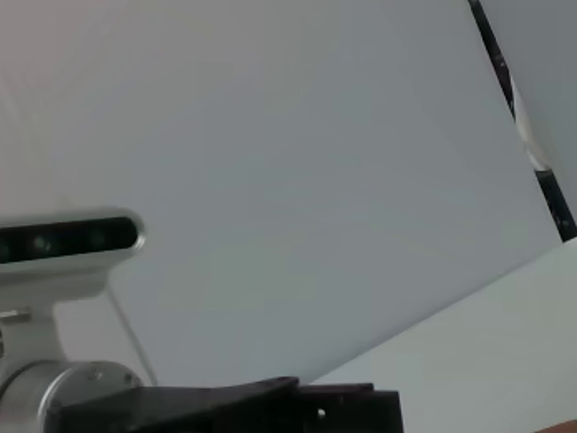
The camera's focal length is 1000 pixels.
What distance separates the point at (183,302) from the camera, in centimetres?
About 88.5 centimetres
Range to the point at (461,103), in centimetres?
About 95.6 centimetres
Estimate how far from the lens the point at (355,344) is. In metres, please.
About 0.926 metres
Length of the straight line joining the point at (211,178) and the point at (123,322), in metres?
About 0.145 metres
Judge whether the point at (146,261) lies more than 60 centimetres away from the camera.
Yep
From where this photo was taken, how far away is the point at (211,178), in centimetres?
About 89.0 centimetres
